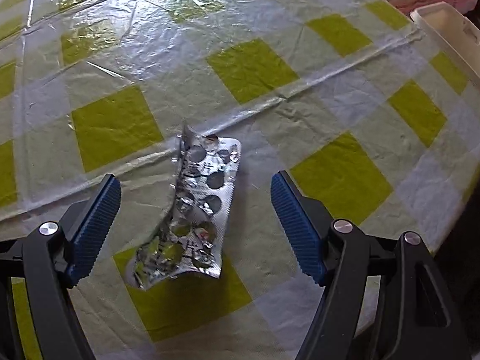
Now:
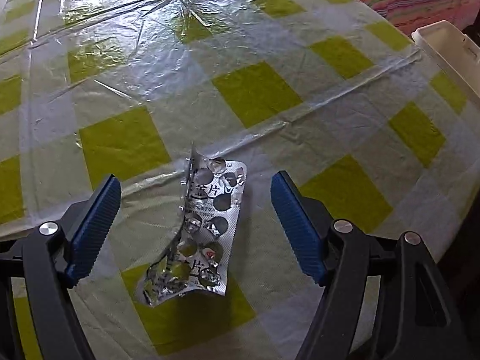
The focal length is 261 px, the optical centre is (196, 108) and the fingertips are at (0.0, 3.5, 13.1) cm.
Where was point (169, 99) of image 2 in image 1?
[162, 78]
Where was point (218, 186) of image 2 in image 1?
[211, 163]
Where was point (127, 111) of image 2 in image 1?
[120, 91]
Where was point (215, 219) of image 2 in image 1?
[208, 197]
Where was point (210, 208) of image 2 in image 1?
[203, 187]
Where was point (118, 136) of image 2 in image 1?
[111, 116]
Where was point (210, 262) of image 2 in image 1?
[203, 243]
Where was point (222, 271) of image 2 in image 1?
[216, 252]
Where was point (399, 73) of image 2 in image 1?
[398, 52]
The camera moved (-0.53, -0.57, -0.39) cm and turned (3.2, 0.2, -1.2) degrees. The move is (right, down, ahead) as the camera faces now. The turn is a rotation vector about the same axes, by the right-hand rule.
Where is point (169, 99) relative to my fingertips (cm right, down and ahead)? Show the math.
In image 1: (162, 78)
Lens distortion: small
Without the rotation = (162, 78) rotated by (-3.2, -0.2, 1.2) degrees = (162, 92)
Disparity in x = 162 - 169 = -7 px, too small to triangulate
Estimated depth: about 19.9 cm
Right of the camera = (x - centre x) * depth / focal length = (169 - 196) * 19.9 / 261 = -2.1 cm
Down from the camera = (y - centre y) * depth / focal length = (99 - 108) * 19.9 / 261 = -0.7 cm
Offset = (right, down, depth) - fingertips = (-2.1, -0.7, 19.9) - (0.0, 3.5, 13.1) = (-2.1, -4.2, 6.8) cm
Between the fingers? no
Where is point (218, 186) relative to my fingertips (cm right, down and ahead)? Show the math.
In image 1: (211, 163)
Lens distortion: small
Without the rotation = (211, 163) rotated by (-3.2, -0.2, 1.2) degrees = (209, 179)
Disparity in x = 209 - 218 = -9 px, too small to triangulate
Estimated depth: about 14.7 cm
Right of the camera = (x - centre x) * depth / focal length = (218 - 196) * 14.7 / 261 = 1.2 cm
Down from the camera = (y - centre y) * depth / focal length = (186 - 108) * 14.7 / 261 = 4.4 cm
Offset = (right, down, depth) - fingertips = (1.2, 4.4, 14.7) - (0.0, 3.5, 13.1) = (1.2, 0.9, 1.6) cm
Between the fingers? maybe
